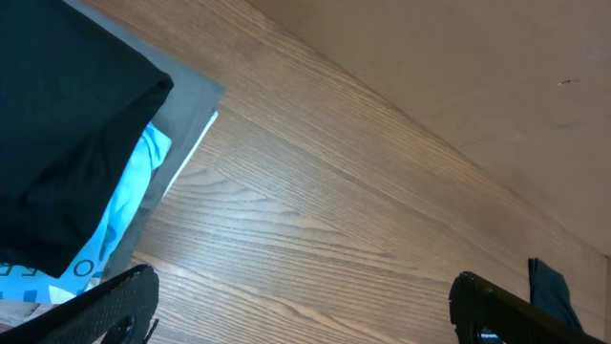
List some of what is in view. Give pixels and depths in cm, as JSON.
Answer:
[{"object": "folded black garment", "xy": [66, 124], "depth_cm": 23.7}]

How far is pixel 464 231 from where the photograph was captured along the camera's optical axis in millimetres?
618

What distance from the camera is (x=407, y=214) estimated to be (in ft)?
1.818

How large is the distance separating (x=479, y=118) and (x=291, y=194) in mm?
337

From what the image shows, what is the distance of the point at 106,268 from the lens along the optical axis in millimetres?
294

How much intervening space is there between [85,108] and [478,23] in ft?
1.329

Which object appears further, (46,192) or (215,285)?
(215,285)

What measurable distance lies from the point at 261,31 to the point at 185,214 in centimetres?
29.0

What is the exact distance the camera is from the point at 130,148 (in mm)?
278

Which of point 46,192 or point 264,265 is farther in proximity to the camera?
point 264,265

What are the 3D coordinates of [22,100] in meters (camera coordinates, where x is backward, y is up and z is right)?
(-0.225, 0.053, -0.209)

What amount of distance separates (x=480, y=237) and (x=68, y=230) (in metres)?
0.683

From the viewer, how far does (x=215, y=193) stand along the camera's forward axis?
0.405m

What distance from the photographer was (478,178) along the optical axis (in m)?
0.661

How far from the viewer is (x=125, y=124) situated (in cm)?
27.2

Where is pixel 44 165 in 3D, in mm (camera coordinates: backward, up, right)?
(-232, 5, -199)

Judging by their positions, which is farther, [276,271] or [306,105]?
[306,105]

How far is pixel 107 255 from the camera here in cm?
28.5
